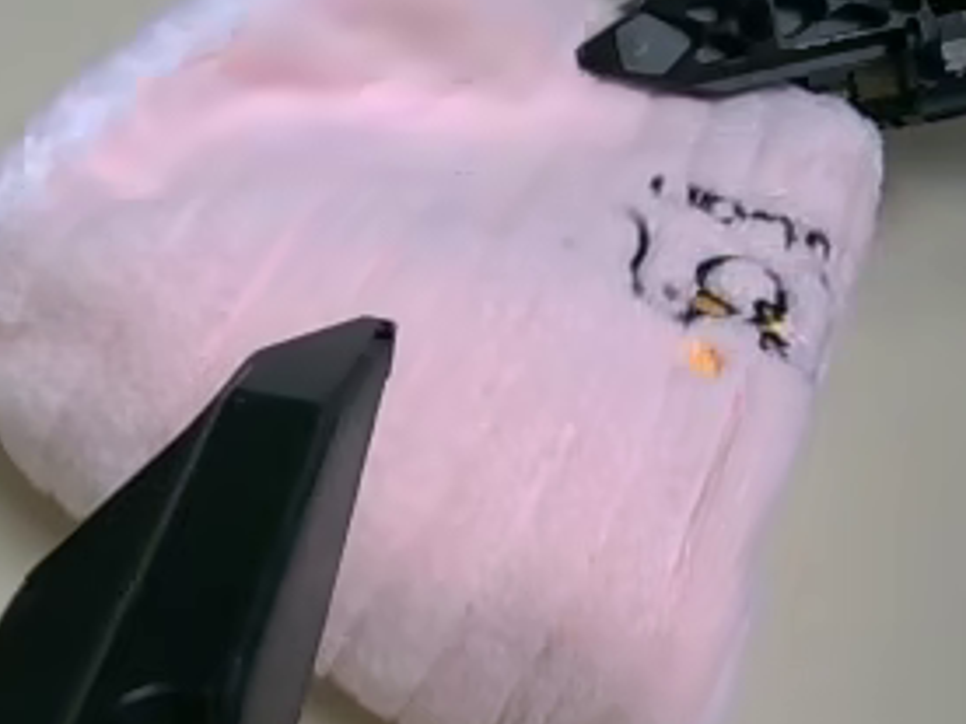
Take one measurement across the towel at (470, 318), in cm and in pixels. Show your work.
Physical size: about 13.2 cm
Opposite edges: (116, 56), (760, 533)
Apparent size = sqrt((760 - 116)^2 + (533 - 56)^2) = 801 px
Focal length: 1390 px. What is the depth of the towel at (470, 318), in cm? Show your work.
Distance from the camera = focal length * physical size / apparent size = 1390 * 13.2 / 801 = 22.9 cm
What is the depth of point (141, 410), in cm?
20.2
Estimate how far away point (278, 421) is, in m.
0.096
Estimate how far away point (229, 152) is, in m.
0.230
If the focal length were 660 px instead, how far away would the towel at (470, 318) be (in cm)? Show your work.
Distance from the camera = focal length * physical size / apparent size = 660 * 13.2 / 801 = 10.9 cm
